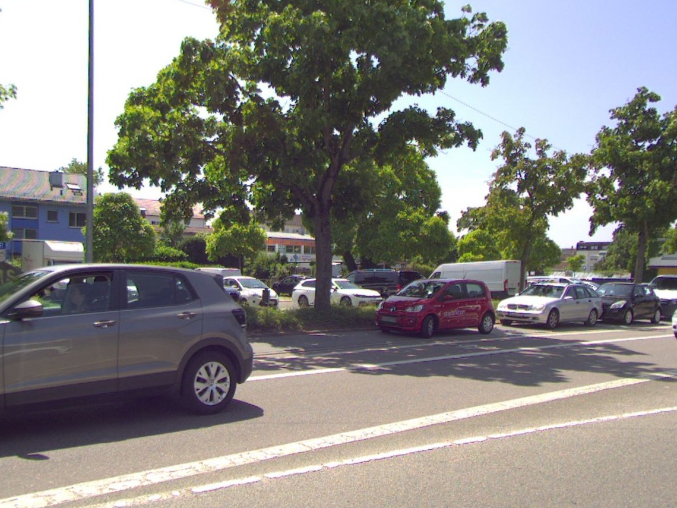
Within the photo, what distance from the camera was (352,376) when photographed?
849cm

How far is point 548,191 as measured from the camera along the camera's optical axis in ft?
77.0

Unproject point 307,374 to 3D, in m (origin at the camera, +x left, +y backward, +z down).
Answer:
(0.48, -8.59, 1.70)

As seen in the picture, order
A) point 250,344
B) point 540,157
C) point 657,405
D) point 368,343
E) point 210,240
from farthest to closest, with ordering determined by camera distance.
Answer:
point 210,240
point 540,157
point 368,343
point 657,405
point 250,344

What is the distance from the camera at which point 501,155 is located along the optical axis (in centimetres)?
2442

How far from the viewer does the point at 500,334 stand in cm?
1556

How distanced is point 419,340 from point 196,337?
28.5ft

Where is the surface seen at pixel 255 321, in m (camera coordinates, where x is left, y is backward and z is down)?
(0.93, -6.38, 0.71)

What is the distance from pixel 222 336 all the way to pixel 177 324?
55cm

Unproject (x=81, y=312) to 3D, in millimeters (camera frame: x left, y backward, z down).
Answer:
(2383, -5154, 515)

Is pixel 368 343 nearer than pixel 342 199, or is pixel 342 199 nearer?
pixel 368 343

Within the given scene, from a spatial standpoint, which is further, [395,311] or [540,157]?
[540,157]

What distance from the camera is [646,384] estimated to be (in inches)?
336

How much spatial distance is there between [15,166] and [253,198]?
40.8 m

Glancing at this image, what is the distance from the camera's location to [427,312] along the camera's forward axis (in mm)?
15530

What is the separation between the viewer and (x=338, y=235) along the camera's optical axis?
47635 millimetres

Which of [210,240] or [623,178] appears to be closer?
[623,178]

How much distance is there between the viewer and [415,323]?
1534 centimetres

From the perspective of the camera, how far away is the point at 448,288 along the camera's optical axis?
54.6 feet

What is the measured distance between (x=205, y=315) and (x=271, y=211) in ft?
41.8

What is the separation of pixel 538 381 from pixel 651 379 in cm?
183

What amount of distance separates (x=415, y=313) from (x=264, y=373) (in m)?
9.01

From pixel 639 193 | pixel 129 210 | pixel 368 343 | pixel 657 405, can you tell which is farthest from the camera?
pixel 129 210
